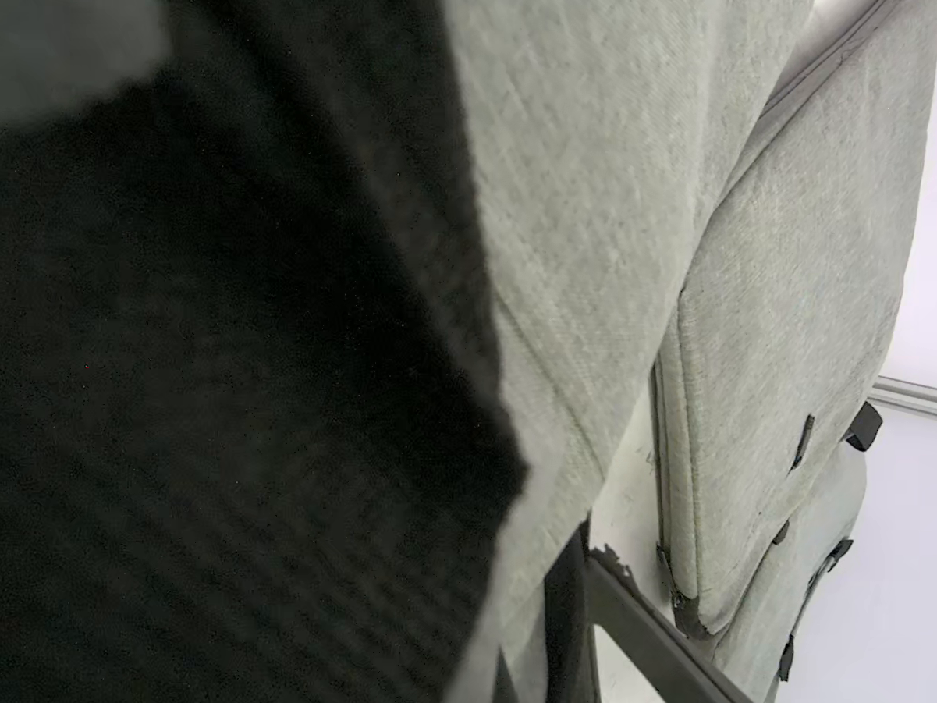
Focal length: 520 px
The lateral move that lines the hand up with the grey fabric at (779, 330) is 17.2 cm to the right.
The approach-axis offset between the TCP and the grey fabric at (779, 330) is 20.0 cm.
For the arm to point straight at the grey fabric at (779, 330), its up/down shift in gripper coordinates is 2.3 cm down.
